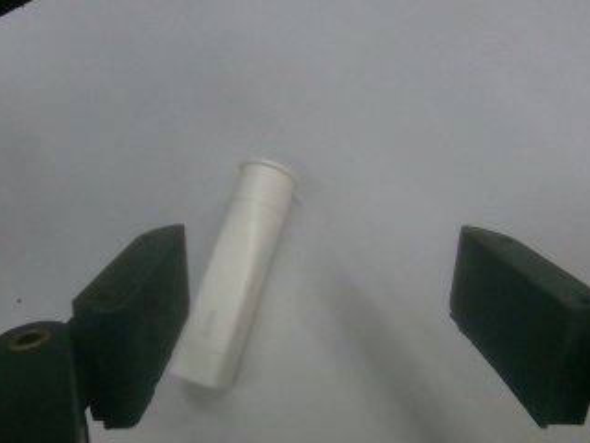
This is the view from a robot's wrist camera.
| dist the tube near (x=238, y=272) to point (x=401, y=303) (m) | 0.065 |
| range to the tube near (x=238, y=272) (m) | 0.151 |
| point (x=327, y=139) z distance from camera (m) | 0.195 |
| point (x=401, y=303) depth (from camera) (m) | 0.160 |
